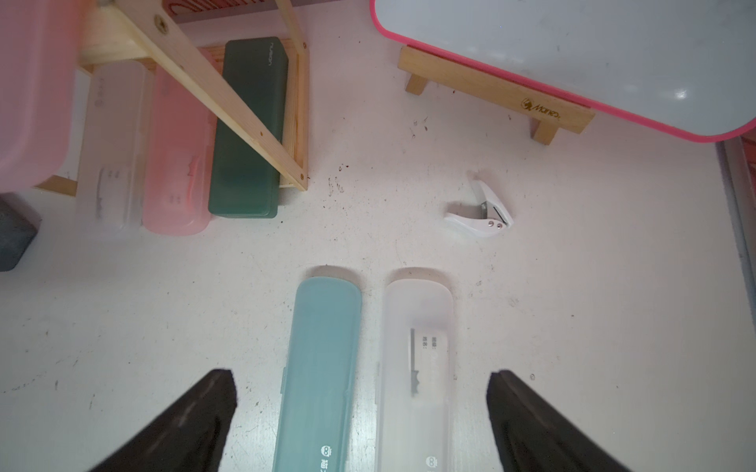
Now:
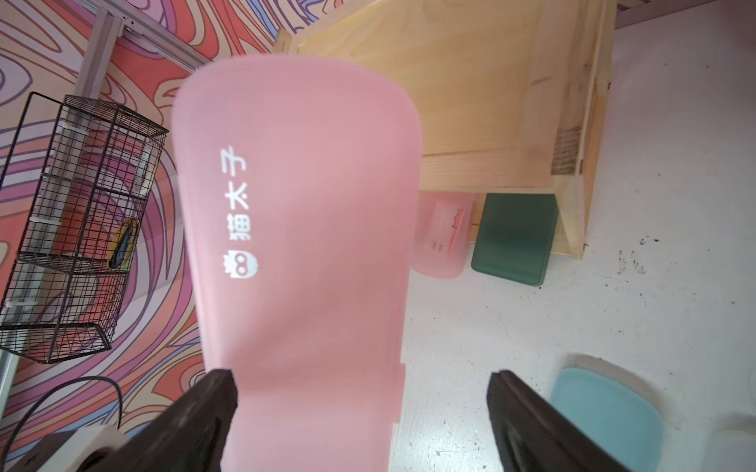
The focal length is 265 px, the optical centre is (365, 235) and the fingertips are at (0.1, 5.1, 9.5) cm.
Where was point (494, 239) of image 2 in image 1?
[227, 179]
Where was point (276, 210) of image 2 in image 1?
out of view
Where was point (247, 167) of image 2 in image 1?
out of view
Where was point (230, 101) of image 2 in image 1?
out of view
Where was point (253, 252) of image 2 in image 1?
out of view
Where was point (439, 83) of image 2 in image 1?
out of view
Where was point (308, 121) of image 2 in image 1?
out of view
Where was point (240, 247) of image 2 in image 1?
out of view
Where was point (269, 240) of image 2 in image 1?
out of view
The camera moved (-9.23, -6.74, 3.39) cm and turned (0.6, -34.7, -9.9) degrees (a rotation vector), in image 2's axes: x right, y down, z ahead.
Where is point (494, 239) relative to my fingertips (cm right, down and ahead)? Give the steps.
In image 1: (227, 179)
Lens distortion: small
Without the rotation = (227, 179) rotated by (-0.6, 34.7, 9.9) degrees = (408, 180)
Disparity in x = 408 - 494 = -86 px
Pixels from centre = 408 - 365 = 43 px
Depth = (focal length · move right - pixels from centre · move ahead) / disparity = (265 · (-9.23) - 43 · 3.39) / (-86) = (-2445.95 - 145.77) / (-86) = -2591.72 / (-86) = 30.1 cm
Right of the camera = (x - centre x) · depth / focal length = (494 - 365) · 30.1 / 265 = 14.7 cm
Down from the camera = (y - centre y) · depth / focal length = (239 - 235) · 30.1 / 265 = 0.5 cm
Offset = (right, down, depth) - fingertips = (14.7, 0.5, 30.1) - (0.1, 5.1, 9.5) = (14.6, -4.6, 20.6) cm
Would the fingertips close on that exact spot? no
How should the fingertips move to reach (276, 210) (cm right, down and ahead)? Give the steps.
In image 1: out of view, so can't triangulate
Depth by eye ≈ 8.9 cm
Right of the camera = (x - centre x) · depth / focal length = (276 - 365) · 8.9 / 265 = -3.0 cm
Down from the camera = (y - centre y) · depth / focal length = (210 - 235) · 8.9 / 265 = -0.8 cm
Offset = (right, down, depth) - fingertips = (-3.0, -0.8, 8.9) - (0.1, 5.1, 9.5) = (-3.1, -5.9, -0.6) cm
Would the fingertips close on that exact spot? no
